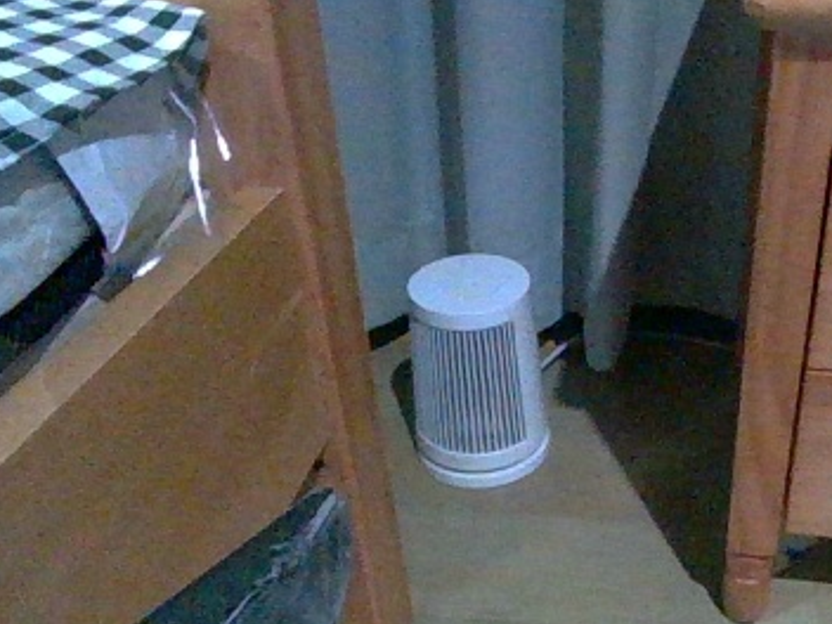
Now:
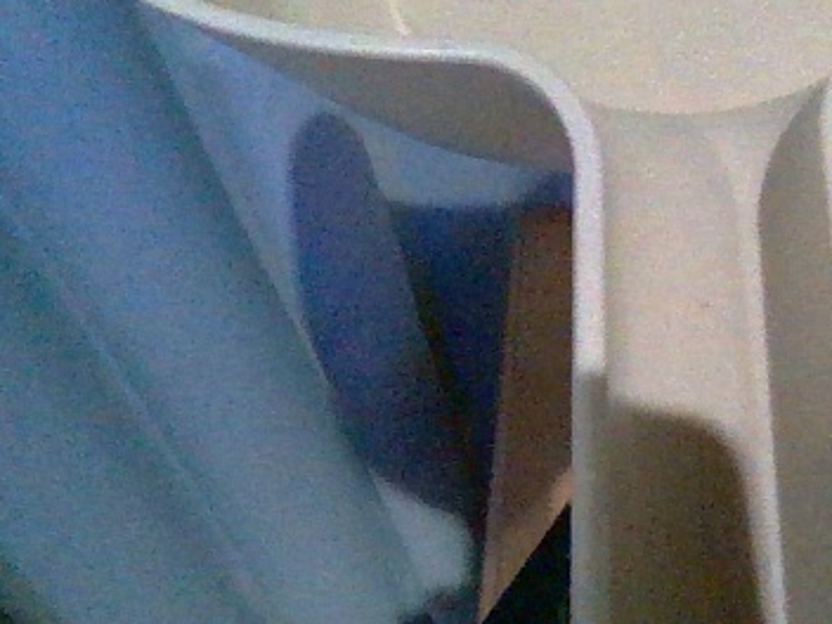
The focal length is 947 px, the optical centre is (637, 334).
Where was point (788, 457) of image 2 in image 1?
out of view
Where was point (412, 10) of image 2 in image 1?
out of view
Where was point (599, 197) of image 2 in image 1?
out of view
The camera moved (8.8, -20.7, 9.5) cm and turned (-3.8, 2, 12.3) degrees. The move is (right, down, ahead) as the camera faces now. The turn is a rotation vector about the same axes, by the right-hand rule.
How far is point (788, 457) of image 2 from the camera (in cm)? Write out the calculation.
In image 1: out of view, so can't triangulate
Depth by eye ≈ 9.4 cm
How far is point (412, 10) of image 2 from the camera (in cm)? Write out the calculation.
In image 1: out of view, so can't triangulate
Depth by eye ≈ 19.4 cm
